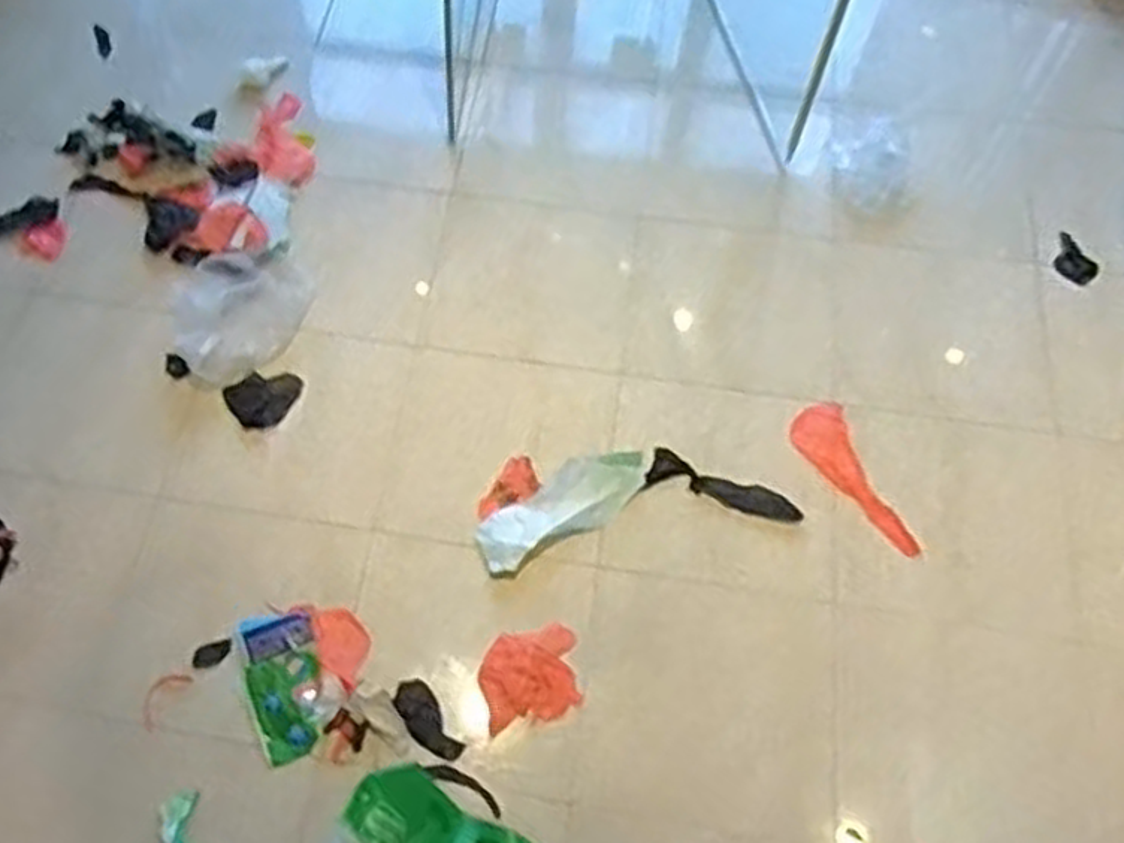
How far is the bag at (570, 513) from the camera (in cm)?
144.2
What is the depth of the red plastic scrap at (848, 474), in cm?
144.3
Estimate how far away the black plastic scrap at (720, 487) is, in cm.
144.1
